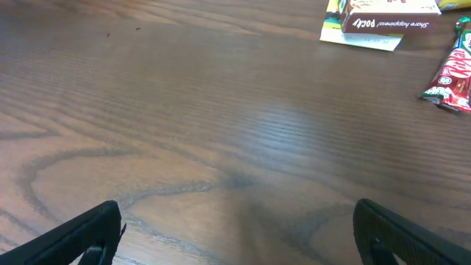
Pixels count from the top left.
Quick one: is the KitKat at column 452, row 77 leftward of the tool tip?
[a] Yes
[b] No
Answer: [b]
How far does the hand have to reach forward to get level with the Pocky box at column 383, row 23?
[a] 191 mm
[b] 110 mm
Answer: [a]
camera view, up or down, to get the fingers pointed at the Pocky box at column 383, row 23
[a] down
[b] up
Answer: [b]
Is the gripper more to the left than the Pocky box at column 383, row 23 is?
[a] Yes
[b] No
Answer: [a]
